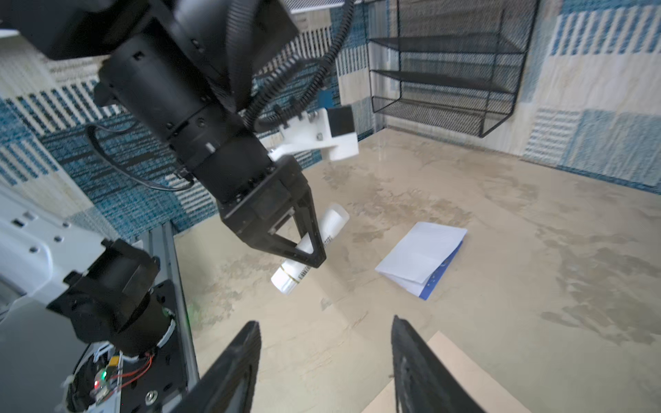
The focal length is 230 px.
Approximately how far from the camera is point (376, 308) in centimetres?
32.1

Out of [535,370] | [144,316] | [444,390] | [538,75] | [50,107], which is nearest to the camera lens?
[444,390]

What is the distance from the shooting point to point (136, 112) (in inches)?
5.78

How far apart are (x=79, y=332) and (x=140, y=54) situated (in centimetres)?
29.7

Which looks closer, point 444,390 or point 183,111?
point 444,390

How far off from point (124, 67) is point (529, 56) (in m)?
0.665

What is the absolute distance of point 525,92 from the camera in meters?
0.505

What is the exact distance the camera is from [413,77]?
62.6cm

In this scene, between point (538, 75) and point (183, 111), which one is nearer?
point (183, 111)

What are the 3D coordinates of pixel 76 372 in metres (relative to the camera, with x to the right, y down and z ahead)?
(-0.349, 0.220, 0.322)

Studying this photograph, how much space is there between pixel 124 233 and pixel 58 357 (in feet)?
0.862

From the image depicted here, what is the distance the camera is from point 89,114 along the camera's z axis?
1.454 feet

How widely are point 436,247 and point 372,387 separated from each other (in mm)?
200

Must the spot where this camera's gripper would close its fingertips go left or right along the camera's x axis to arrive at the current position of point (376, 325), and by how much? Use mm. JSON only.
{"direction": "right", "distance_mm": 65}

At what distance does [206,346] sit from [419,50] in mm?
768

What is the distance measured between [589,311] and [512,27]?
19.35 inches

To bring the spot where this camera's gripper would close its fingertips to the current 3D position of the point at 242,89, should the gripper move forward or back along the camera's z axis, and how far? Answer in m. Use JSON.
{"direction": "forward", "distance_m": 0.050}

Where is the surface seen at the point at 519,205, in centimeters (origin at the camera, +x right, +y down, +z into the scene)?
(34.8, 0.3, 42.0)

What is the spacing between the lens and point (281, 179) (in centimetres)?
16.6

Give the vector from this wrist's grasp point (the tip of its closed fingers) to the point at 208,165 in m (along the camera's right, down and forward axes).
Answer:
(-0.081, -0.075, 0.067)

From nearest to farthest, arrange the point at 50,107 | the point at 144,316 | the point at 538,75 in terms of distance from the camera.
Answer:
the point at 144,316
the point at 50,107
the point at 538,75

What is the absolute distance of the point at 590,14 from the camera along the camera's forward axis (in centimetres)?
39.2

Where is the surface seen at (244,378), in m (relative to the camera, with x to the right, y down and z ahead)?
(-0.028, 0.055, 0.078)

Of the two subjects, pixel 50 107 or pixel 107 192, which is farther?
pixel 107 192

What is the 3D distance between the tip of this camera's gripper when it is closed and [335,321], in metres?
0.245

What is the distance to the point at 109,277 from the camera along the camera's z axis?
0.258m

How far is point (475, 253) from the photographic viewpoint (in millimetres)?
362
